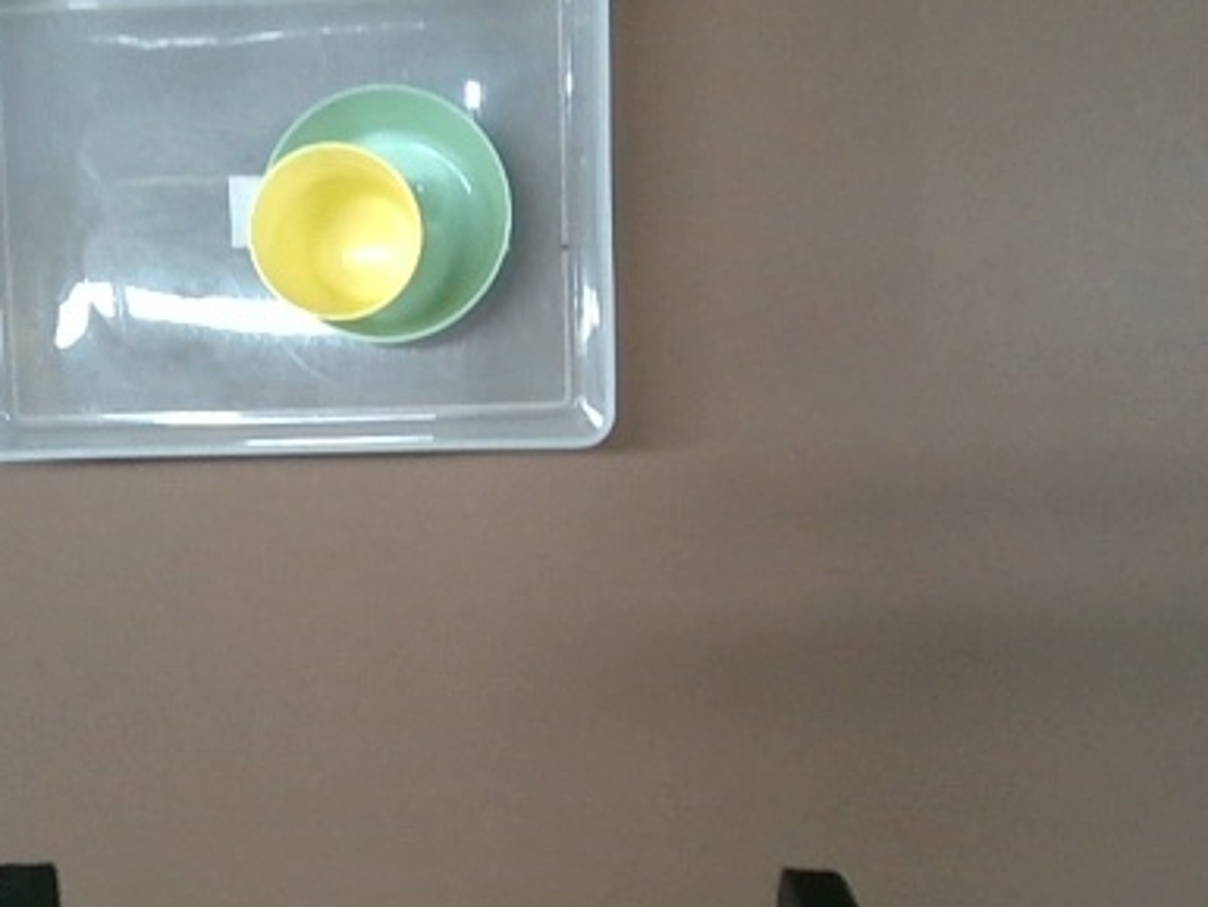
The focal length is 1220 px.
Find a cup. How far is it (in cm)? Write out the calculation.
Position in the image: (334, 236)
Opposite edges: (257, 192), (414, 270)
Apparent size = √((414 − 257)² + (270 − 192)²) = 175 px
Actual size ≈ 7.7 cm
Distance = focal length × actual size / apparent size = 1220 × 7.7 / 175 = 53.7 cm
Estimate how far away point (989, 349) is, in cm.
61.4
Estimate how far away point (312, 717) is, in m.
0.640
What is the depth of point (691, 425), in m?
0.621
